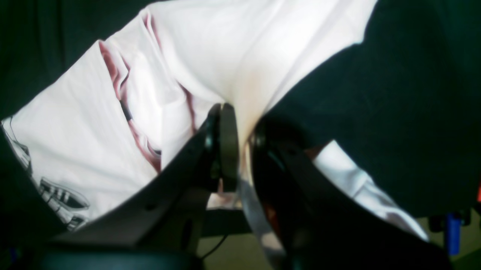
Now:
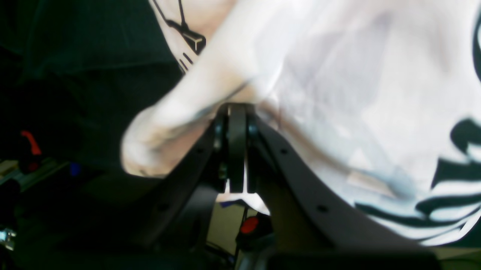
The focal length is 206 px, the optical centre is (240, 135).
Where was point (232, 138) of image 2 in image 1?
moved
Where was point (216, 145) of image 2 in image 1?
on the gripper
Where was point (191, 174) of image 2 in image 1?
on the gripper
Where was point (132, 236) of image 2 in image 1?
on the gripper
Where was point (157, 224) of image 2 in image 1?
on the gripper
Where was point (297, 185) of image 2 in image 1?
on the gripper
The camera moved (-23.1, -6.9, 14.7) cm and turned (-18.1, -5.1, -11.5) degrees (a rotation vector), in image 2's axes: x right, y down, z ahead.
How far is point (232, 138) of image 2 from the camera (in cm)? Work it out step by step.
Same point in image 1: it moved, so can't triangulate
Estimated depth ≈ 9.2 cm
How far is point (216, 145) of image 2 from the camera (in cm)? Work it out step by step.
Same point in image 1: it moves with the camera, so can't triangulate
Estimated depth ≈ 8.8 cm
